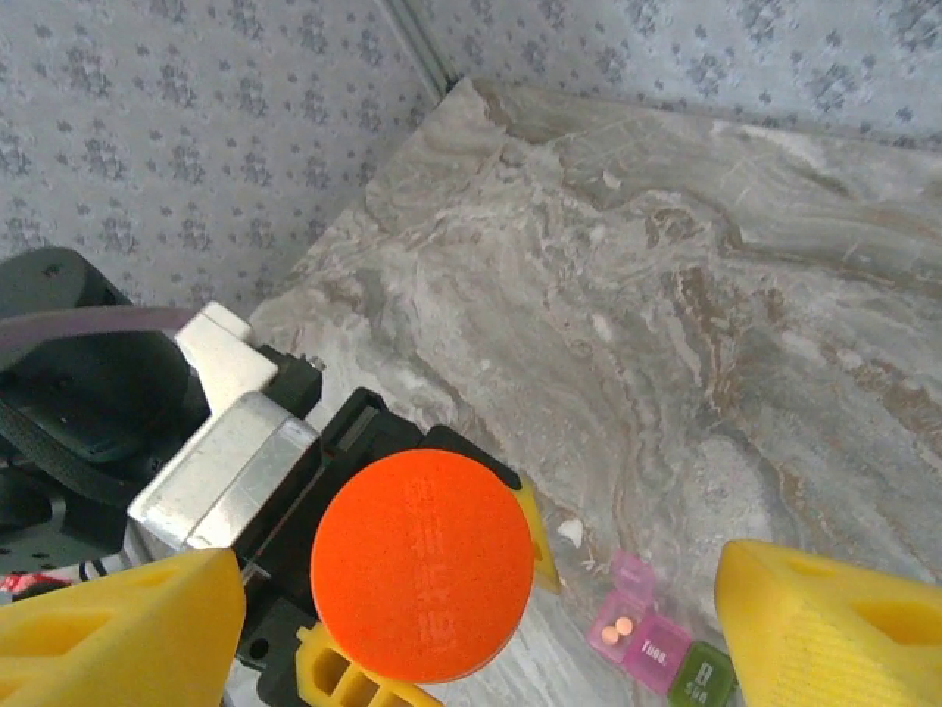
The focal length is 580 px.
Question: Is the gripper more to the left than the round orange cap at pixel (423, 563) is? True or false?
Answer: false

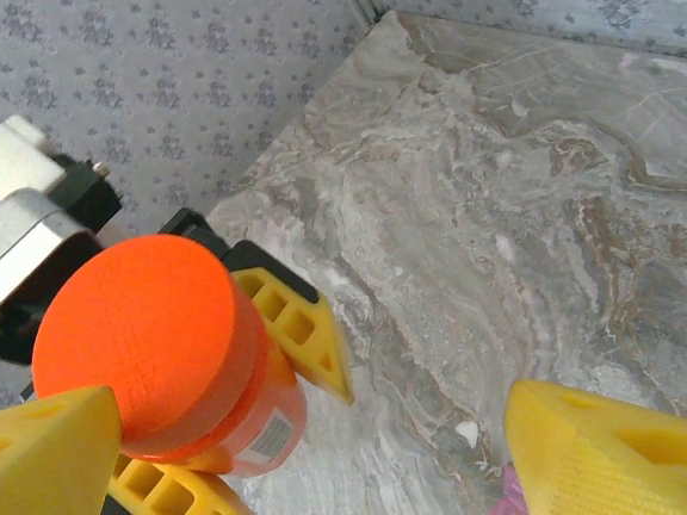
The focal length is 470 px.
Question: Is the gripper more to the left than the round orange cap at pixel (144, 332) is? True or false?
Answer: false

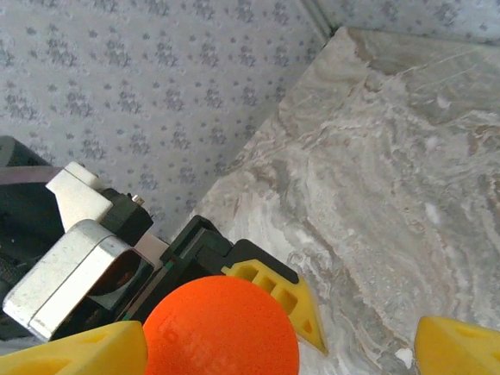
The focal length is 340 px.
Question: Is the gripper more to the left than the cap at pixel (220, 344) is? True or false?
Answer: false

